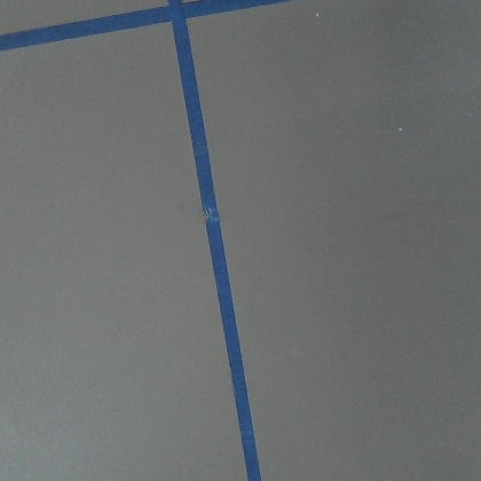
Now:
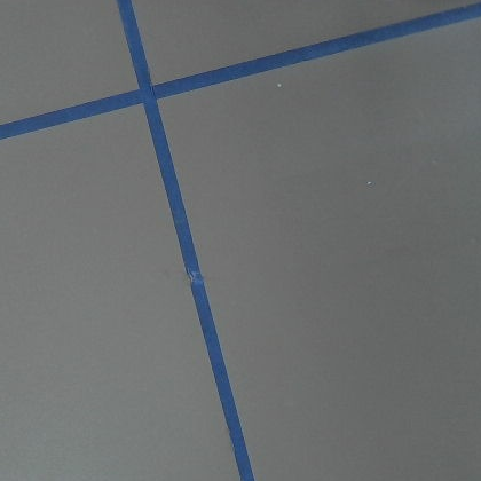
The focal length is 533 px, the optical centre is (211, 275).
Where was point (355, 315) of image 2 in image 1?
[372, 267]
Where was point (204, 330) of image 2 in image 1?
[215, 269]
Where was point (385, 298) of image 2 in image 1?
[404, 252]
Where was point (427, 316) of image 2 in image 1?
[445, 275]
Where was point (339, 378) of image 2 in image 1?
[349, 330]
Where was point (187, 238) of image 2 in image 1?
[206, 172]
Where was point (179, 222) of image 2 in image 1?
[199, 154]
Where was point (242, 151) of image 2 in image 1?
[272, 84]
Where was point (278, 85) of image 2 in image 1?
[317, 15]
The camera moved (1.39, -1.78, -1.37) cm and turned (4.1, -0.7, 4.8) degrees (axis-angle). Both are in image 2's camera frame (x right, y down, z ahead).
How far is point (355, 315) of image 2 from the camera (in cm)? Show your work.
Match in image 1: (372, 267)
Lens distortion: small
Corrected for the turn = (372, 267) rotated by (-4.1, 0.7, -4.8) degrees = (380, 291)
Disparity in x = 380 − 355 = 25 px
Pixels from centre = 380 − 211 = 169 px
Depth = (focal length × move right − pixels from centre × move ahead) / disparity = (533 × 1.39 − 169 × (-1.37)) / 25 = (740.87 − (-231.53)) / 25 = 972.4 / 25 = 38.9 cm
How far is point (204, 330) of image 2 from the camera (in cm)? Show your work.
Match in image 1: (215, 269)
Lens distortion: small
Corrected for the turn = (215, 269) rotated by (-4.1, 0.7, -4.8) degrees = (223, 307)
Disparity in y = 307 − 330 = -23 px
Pixels from centre = 307 − 275 = 32 px
Depth = (focal length × move down − pixels from centre × move ahead) / disparity = (533 × (-1.78) − 32 × (-1.37)) / (-23) = (-948.74 − (-43.84)) / (-23) = -904.9 / (-23) = 39.3 cm
